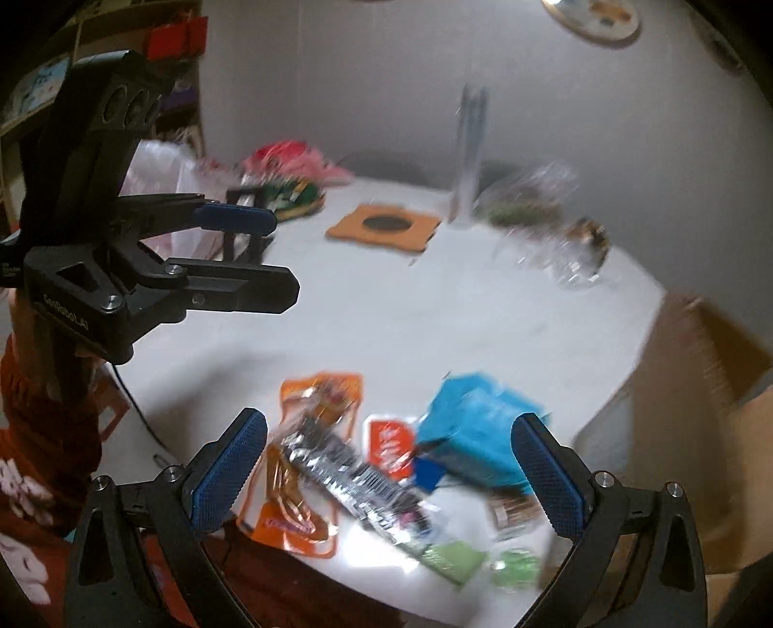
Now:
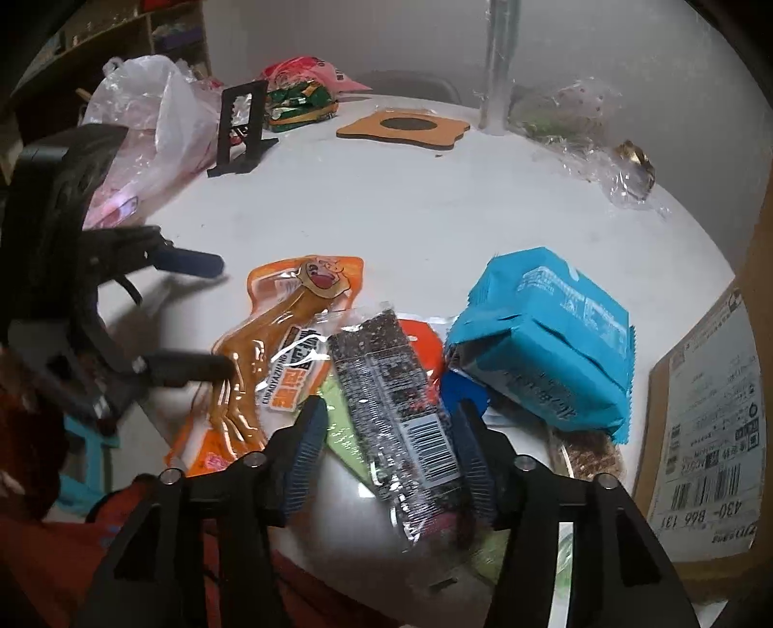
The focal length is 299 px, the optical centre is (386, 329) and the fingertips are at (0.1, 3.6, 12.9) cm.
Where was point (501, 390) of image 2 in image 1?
[450, 466]
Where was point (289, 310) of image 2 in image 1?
[314, 422]
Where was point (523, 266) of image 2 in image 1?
[464, 388]
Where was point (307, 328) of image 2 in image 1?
[328, 434]
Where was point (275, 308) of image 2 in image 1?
[303, 420]
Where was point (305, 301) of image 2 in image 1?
[325, 415]
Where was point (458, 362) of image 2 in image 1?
[424, 450]
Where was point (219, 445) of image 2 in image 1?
[276, 512]
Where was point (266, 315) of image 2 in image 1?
[298, 425]
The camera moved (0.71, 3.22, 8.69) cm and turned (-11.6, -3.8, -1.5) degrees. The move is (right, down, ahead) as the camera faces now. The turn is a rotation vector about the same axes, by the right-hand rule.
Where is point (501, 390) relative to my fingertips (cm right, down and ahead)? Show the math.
Same point in image 1: (450, 466)
Lens distortion: small
Without the rotation = (450, 466) rotated by (11.6, 3.8, 1.5) degrees = (463, 401)
Disparity in x = 463 − 501 = -38 px
Pixels from centre = 463 − 386 = 77 px
Depth = (focal length × move right − pixels from centre × move ahead) ÷ disparity = (299 × 0.71 − 77 × 8.69) ÷ (-38) = (212.29 − 669.13) ÷ (-38) = -456.84 ÷ (-38) = 12.0 cm
Right of the camera ≈ 5.0 cm
Down from the camera ≈ 2.6 cm
From the fingertips = (right, down, depth) − fingertips = (5.0, 2.6, 12.0) − (0.1, 3.6, 12.9) = (4.9, -1.0, -0.9) cm
Would closing now pinch that exact spot? maybe
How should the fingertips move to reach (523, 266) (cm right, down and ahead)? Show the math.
Same point in image 1: (464, 388)
Lens distortion: too large to triangulate
Depth ≈ 13.2 cm
Right of the camera ≈ 6.7 cm
Down from the camera ≈ -3.0 cm
From the fingertips = (right, down, depth) − fingertips = (6.7, -3.0, 13.2) − (0.1, 3.6, 12.9) = (6.6, -6.6, 0.3) cm
Would closing now pinch that exact spot? no
